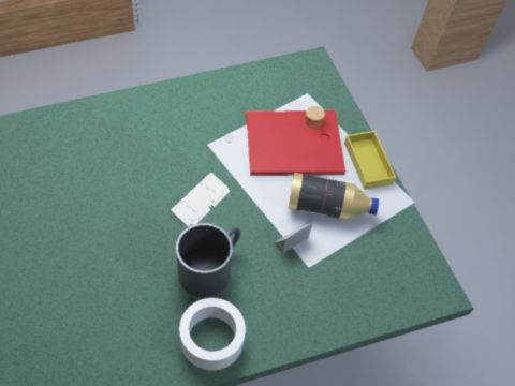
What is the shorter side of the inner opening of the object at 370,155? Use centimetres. 5.3 cm
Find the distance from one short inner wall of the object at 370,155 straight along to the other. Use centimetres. 10.9 cm
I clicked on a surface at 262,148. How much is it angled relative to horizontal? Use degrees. 0°
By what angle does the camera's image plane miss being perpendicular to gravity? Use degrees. 34°
